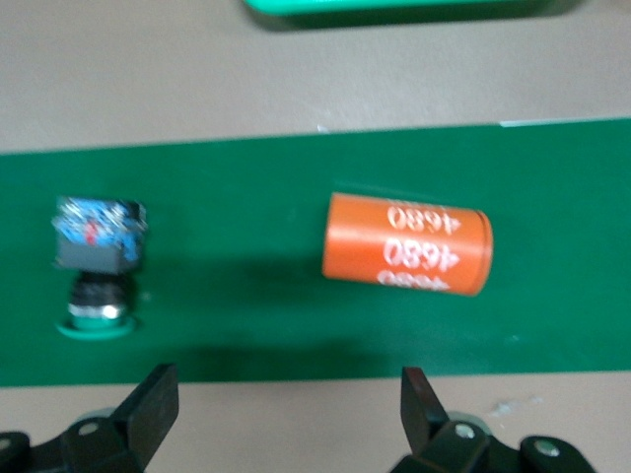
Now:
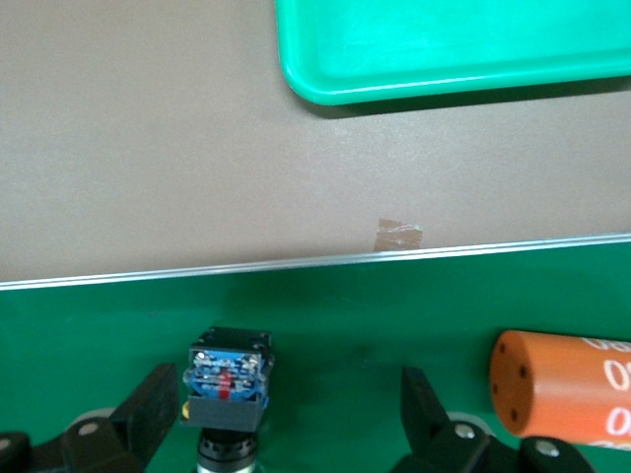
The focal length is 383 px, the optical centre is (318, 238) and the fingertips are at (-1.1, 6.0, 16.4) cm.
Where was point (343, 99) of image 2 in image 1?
[285, 7]
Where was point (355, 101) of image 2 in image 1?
[294, 10]
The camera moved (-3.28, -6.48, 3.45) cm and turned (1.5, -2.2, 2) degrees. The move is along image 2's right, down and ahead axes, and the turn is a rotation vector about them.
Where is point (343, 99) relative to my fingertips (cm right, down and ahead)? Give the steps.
Same point in image 1: (285, 7)
Lens distortion: small
Without the rotation = (285, 7) rotated by (-1.5, 2.2, -2) degrees = (292, 22)
Disparity in y = 22 - 99 = -77 px
Pixels from centre = 22 - 238 = -216 px
Depth = (focal length · move down - pixels from centre · move ahead) / disparity = (383 · (-6.48) - (-216) · 3.45) / (-77) = (-2481.84 - (-745.2)) / (-77) = -1736.64 / (-77) = 22.6 cm
Right of the camera = (x - centre x) · depth / focal length = (343 - 318) · 22.6 / 383 = 1.5 cm
Down from the camera = (y - centre y) · depth / focal length = (99 - 238) · 22.6 / 383 = -8.2 cm
Offset = (right, down, depth) - fingertips = (1.5, -8.2, 22.6) - (-1.1, 6.0, 16.4) = (2.6, -14.2, 6.2) cm
Would closing now pinch that exact spot? no
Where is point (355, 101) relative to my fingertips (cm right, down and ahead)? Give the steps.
Same point in image 1: (294, 10)
Lens distortion: small
Without the rotation = (294, 10) rotated by (-1.5, 2.2, -2) degrees = (301, 25)
Disparity in y = 25 - 101 = -76 px
Pixels from centre = 25 - 238 = -213 px
Depth = (focal length · move down - pixels from centre · move ahead) / disparity = (383 · (-6.48) - (-213) · 3.45) / (-76) = (-2481.84 - (-734.85)) / (-76) = -1746.99 / (-76) = 23.0 cm
Right of the camera = (x - centre x) · depth / focal length = (355 - 318) · 23.0 / 383 = 2.2 cm
Down from the camera = (y - centre y) · depth / focal length = (101 - 238) · 23.0 / 383 = -8.2 cm
Offset = (right, down, depth) - fingertips = (2.2, -8.2, 23.0) - (-1.1, 6.0, 16.4) = (3.3, -14.2, 6.6) cm
Would closing now pinch that exact spot? no
